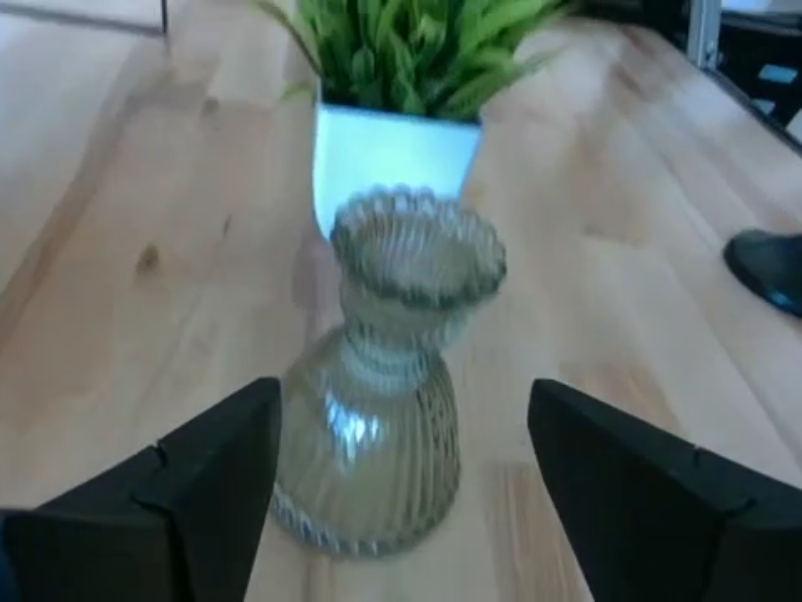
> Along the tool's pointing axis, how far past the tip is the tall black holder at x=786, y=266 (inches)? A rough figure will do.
around 7 in
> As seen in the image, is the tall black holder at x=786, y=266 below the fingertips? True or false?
false
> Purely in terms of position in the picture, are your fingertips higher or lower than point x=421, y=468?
higher
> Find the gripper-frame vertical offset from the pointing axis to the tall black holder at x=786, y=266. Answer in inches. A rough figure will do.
down by 1 in
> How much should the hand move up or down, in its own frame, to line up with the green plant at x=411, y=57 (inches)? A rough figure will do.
up by 3 in
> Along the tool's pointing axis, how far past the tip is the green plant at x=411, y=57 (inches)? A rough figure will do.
around 5 in
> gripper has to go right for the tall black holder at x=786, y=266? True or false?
true
